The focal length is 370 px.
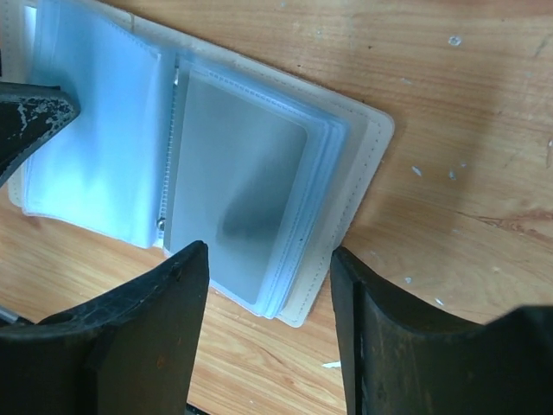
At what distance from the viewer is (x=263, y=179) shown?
0.136m

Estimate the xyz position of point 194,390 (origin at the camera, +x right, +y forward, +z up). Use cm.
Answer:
(-5.4, 24.8, -12.2)

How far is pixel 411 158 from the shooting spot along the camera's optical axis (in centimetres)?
12.1

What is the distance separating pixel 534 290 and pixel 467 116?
0.065 m

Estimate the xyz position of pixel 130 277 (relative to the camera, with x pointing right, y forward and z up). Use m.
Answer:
(-0.086, 0.219, -0.041)

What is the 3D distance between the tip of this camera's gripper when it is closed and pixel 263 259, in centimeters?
0.5

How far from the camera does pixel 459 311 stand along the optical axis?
14.0 cm

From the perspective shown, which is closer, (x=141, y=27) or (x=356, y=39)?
(x=356, y=39)

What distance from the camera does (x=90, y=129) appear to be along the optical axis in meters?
0.155

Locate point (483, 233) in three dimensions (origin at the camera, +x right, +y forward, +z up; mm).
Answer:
(69, 122, -9)

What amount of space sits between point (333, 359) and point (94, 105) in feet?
0.511

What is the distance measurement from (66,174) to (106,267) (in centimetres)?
7.7

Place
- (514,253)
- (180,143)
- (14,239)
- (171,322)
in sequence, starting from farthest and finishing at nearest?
(14,239)
(180,143)
(514,253)
(171,322)

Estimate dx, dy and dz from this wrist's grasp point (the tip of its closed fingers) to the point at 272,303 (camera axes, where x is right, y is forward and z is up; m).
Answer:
(0.002, 0.012, -0.024)

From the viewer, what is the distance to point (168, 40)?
5.34 inches

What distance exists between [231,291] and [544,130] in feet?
0.427

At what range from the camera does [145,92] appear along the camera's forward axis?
0.457ft

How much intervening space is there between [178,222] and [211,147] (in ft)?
0.134

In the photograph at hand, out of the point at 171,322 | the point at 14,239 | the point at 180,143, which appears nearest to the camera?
the point at 171,322

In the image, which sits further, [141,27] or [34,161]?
[34,161]

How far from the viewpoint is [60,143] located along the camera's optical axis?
0.161 meters

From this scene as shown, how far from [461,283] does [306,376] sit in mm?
100

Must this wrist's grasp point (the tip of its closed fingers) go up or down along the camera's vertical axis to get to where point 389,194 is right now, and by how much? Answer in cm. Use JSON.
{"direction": "up", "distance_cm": 2.2}

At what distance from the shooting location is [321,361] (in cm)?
18.4

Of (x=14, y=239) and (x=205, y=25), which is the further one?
(x=14, y=239)

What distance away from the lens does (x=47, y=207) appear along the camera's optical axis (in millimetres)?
175

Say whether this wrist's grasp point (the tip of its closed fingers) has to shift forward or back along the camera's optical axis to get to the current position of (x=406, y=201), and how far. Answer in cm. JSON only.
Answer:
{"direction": "back", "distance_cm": 2.1}
